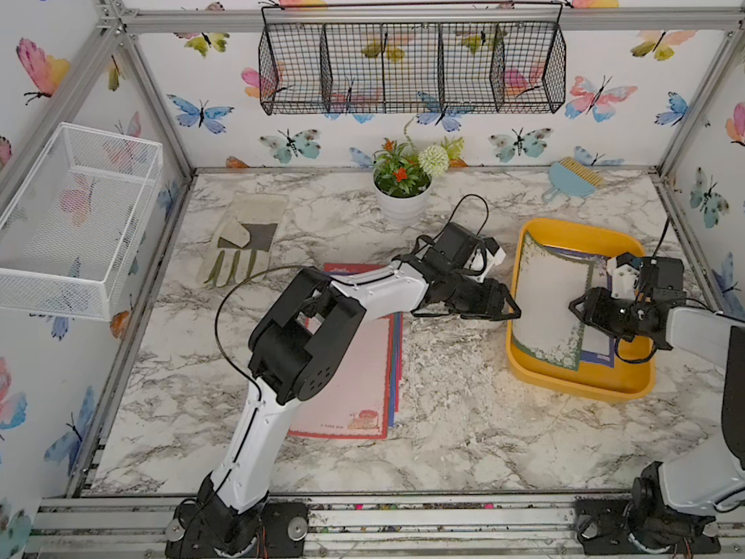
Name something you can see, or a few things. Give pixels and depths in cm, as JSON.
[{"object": "blue dustpan brush", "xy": [568, 179], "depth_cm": 121.8}, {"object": "aluminium base rail", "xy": [112, 527], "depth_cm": 76.4}, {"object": "potted flower plant", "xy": [403, 174], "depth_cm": 101.7}, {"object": "beige work glove", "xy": [238, 251], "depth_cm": 107.3}]
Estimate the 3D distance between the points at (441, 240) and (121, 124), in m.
0.700
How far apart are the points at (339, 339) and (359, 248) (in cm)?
54.1
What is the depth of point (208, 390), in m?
0.896
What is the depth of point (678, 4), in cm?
93.8
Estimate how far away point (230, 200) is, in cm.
117.4
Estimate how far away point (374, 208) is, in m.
1.138
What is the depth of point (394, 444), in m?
0.838
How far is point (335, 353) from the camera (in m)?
0.567
